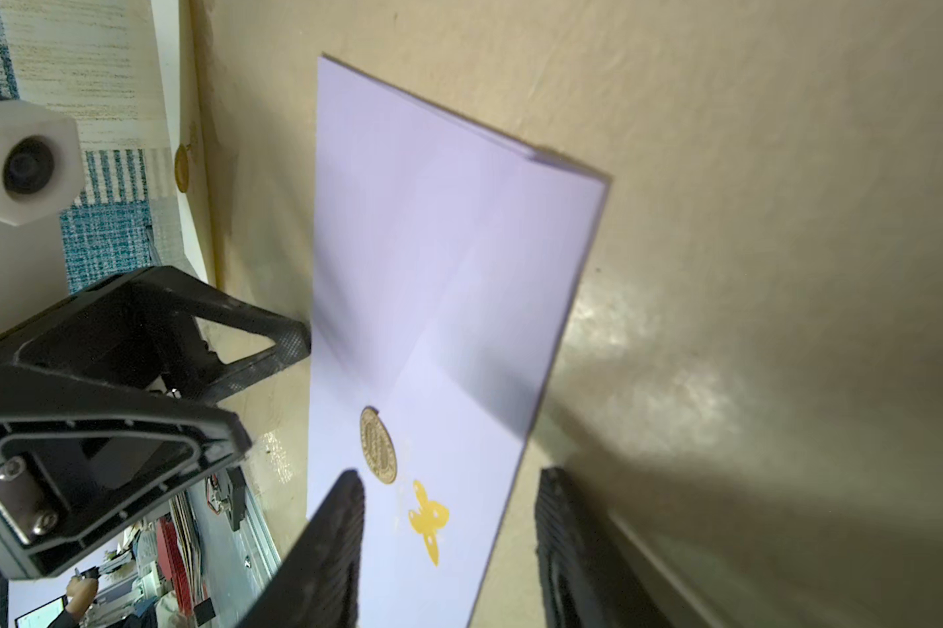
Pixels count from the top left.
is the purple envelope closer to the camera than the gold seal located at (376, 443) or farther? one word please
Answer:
closer
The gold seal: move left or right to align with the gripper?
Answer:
right
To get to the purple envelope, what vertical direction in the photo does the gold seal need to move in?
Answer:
up
